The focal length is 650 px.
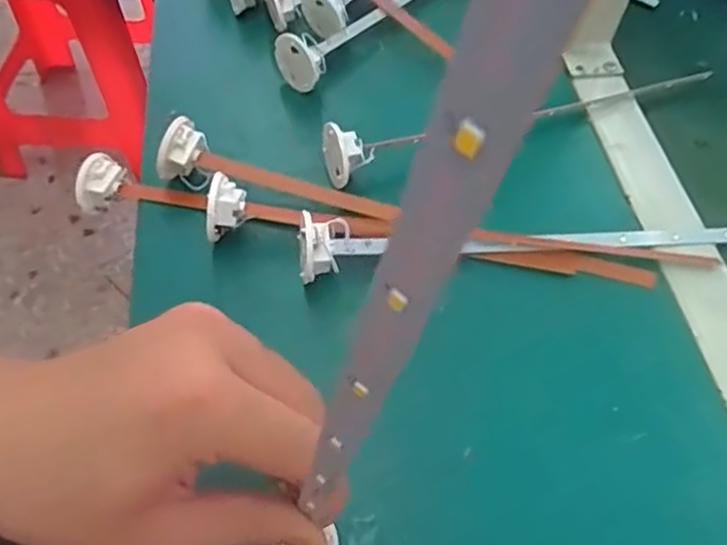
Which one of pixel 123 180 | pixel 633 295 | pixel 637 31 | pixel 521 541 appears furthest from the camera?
pixel 637 31

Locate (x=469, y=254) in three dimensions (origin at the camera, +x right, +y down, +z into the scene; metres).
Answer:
(0.060, -0.010, 0.362)

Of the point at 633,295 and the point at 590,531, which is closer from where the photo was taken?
the point at 590,531

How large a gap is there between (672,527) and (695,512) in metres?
0.014

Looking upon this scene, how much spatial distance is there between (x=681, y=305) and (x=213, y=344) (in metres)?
0.276

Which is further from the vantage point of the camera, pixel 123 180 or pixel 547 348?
pixel 123 180

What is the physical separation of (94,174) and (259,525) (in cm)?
25.8

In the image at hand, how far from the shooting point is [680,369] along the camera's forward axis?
33.6cm

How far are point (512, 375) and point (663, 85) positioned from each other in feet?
0.886

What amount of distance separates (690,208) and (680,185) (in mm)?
20

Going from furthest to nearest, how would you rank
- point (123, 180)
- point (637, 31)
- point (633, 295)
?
point (637, 31) > point (123, 180) > point (633, 295)

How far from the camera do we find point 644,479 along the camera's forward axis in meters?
0.305

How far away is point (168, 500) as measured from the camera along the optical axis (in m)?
0.199

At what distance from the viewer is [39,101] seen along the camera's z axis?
160.2 cm

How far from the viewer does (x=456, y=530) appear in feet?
0.944

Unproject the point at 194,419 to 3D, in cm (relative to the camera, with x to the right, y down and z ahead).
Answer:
(-4.7, 4.1, 17.8)

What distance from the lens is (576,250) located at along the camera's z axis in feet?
1.215

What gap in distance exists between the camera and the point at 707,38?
516mm

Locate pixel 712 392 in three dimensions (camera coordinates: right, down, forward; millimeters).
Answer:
(180, 62, 331)

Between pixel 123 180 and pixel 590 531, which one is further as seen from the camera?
pixel 123 180

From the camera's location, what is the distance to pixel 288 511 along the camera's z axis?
0.711ft

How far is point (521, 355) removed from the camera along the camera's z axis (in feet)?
1.102

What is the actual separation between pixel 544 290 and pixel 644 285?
0.194 ft
